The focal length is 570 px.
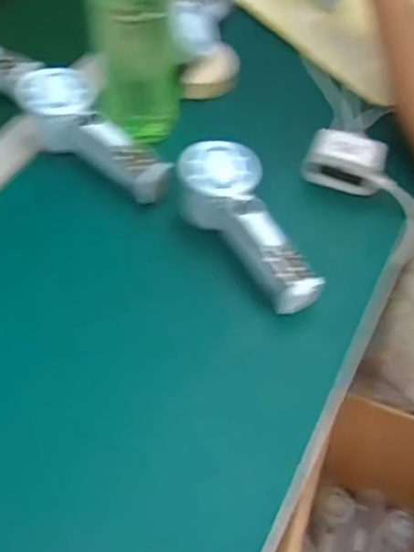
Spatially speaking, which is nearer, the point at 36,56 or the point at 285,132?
the point at 285,132

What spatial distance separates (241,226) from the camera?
1.479ft

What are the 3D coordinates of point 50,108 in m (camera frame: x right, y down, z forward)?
(-0.136, -0.146, 0.496)

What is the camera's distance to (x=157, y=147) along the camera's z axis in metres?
0.599

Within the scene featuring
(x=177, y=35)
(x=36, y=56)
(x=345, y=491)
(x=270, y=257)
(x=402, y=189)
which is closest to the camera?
(x=270, y=257)

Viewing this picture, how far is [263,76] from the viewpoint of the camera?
2.027 ft

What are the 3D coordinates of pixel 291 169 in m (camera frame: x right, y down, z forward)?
(0.083, -0.104, 0.554)

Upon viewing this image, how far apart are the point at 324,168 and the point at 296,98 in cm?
11.8

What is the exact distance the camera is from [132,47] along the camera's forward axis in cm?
46.5

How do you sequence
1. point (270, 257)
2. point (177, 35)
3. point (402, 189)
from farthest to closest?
1. point (177, 35)
2. point (402, 189)
3. point (270, 257)

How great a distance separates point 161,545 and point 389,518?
520 millimetres

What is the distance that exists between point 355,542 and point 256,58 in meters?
0.798

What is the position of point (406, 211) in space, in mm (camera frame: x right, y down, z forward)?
(180, -58, 511)

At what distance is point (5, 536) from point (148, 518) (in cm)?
14.2

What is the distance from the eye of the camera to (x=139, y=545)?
605mm

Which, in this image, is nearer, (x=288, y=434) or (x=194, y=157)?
(x=194, y=157)

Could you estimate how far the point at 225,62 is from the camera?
0.595m

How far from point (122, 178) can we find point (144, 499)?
341 millimetres

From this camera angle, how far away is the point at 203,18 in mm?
574

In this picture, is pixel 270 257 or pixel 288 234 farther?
pixel 288 234

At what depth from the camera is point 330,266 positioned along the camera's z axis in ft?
1.789

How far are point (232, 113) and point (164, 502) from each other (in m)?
0.421

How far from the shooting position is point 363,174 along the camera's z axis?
507 mm
